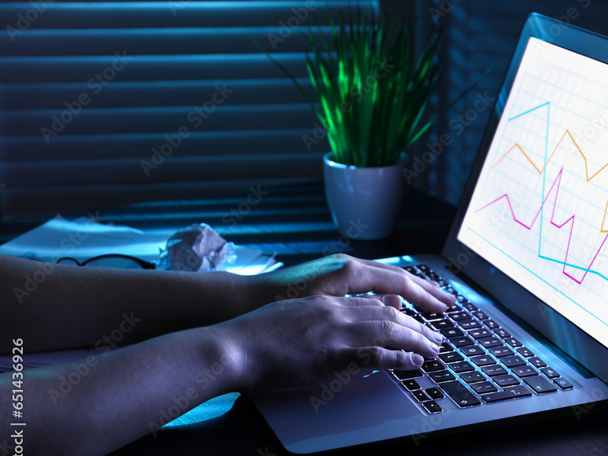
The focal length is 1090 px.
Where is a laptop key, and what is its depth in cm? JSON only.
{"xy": [507, 394], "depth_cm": 80.8}
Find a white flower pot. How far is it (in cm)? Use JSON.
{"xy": [365, 198], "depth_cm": 114.1}
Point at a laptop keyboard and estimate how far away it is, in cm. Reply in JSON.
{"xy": [474, 357], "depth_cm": 85.7}
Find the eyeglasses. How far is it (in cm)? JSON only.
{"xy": [109, 261], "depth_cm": 103.7}
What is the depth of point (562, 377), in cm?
83.2
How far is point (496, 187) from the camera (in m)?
1.01
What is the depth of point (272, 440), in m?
0.78
